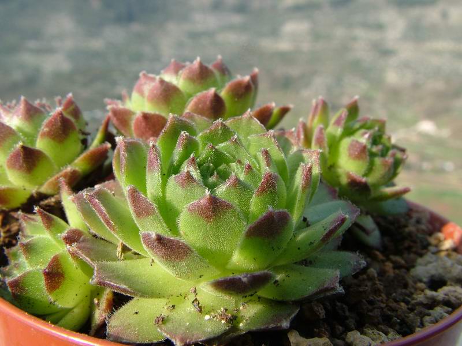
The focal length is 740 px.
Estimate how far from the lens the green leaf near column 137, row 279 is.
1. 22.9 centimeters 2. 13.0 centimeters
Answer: 2
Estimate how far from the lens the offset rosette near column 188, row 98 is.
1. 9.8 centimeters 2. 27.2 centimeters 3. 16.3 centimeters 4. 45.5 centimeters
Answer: 3
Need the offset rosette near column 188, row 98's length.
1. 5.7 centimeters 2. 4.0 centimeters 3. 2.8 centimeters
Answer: 2
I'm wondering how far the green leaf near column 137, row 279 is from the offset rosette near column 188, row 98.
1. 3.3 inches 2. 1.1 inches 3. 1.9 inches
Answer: 3
